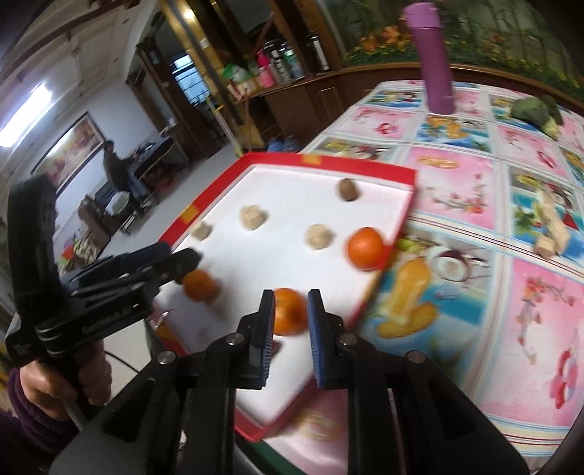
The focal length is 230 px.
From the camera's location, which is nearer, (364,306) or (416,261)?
(364,306)

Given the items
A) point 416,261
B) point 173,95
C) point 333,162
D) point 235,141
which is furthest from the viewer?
point 173,95

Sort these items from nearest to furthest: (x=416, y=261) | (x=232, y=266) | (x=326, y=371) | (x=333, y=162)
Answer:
(x=326, y=371) → (x=416, y=261) → (x=232, y=266) → (x=333, y=162)

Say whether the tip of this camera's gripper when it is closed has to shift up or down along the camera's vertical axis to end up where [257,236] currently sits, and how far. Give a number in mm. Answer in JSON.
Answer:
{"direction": "up", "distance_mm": 41}

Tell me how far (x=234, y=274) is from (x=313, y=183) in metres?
0.143

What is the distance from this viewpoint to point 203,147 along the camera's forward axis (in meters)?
3.314

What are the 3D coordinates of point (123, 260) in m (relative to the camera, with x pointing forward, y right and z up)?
(0.162, -0.150, -0.018)

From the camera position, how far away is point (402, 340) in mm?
128

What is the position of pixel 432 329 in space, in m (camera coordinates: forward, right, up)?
(0.123, 0.098, -0.061)

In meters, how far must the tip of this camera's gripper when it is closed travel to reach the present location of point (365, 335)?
0.062

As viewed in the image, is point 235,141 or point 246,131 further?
point 235,141

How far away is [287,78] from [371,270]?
175.5 cm

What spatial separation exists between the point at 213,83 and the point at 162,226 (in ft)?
5.615

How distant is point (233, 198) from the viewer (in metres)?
0.315

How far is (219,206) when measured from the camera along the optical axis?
31.4 cm

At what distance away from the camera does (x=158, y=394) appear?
4.6 cm

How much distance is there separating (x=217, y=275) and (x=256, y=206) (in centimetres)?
8.7

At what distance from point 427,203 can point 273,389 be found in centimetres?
21.6

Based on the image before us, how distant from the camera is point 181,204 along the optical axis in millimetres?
2532

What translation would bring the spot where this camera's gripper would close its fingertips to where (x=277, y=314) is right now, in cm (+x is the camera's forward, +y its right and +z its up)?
(1.4, -0.9, -1.2)

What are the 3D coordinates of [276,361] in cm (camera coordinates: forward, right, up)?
(14.8, -0.9, -8.8)

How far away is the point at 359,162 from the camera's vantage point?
230mm

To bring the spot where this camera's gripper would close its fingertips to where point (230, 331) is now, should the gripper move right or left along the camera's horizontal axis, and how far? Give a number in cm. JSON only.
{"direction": "left", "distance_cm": 5.1}

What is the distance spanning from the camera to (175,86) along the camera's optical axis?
8.411 feet

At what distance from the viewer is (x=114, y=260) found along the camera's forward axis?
157 millimetres

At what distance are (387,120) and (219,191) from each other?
1.052 feet

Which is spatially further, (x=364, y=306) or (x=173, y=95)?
(x=173, y=95)
